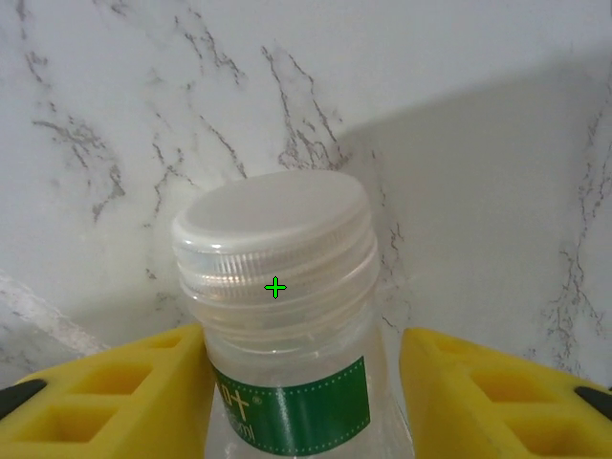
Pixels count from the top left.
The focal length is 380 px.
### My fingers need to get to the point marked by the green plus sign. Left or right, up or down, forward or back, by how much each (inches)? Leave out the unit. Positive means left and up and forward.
0.3, 1.0, -0.4

